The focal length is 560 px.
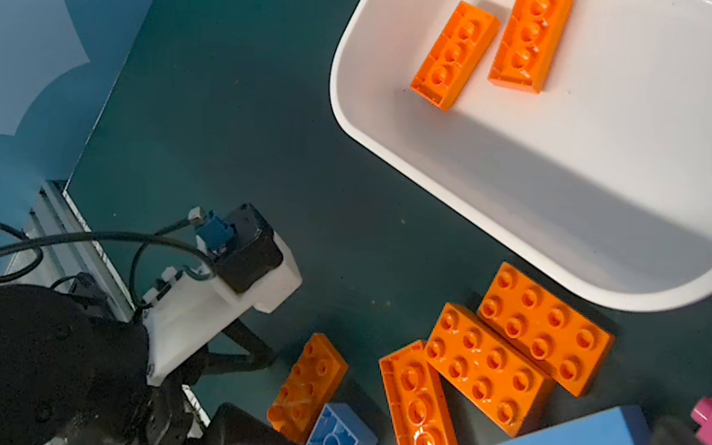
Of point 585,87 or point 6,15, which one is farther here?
point 6,15

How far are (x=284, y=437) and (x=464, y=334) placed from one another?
127 millimetres

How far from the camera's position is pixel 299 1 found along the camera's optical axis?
49.5cm

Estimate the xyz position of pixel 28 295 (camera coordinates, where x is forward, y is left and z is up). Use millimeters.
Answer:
(228, 128, -25)

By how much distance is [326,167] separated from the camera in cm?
42.8

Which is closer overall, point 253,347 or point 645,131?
point 645,131

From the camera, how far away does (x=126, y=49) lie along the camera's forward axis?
0.745 metres

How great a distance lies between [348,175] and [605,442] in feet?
0.758

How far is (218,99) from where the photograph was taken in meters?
0.549

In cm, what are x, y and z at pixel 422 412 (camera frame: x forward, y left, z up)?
(32.8, -3.7, -9.6)

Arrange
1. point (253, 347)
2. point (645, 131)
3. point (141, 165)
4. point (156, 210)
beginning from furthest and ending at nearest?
point (141, 165)
point (156, 210)
point (253, 347)
point (645, 131)

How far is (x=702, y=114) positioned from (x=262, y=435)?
28.2cm

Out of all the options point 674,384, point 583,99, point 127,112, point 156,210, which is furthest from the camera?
point 127,112

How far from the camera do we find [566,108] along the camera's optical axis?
310 mm

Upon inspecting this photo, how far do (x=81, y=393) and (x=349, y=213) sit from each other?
20.6cm

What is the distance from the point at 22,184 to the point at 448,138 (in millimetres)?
641

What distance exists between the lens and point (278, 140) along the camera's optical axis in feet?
1.547

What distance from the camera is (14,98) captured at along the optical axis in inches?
27.45

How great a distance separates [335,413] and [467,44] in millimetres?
228

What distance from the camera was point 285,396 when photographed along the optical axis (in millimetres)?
392

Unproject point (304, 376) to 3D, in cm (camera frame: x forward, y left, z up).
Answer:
(38.6, 3.3, -9.1)

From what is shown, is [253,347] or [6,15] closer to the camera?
[253,347]

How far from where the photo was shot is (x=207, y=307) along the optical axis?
0.310 metres
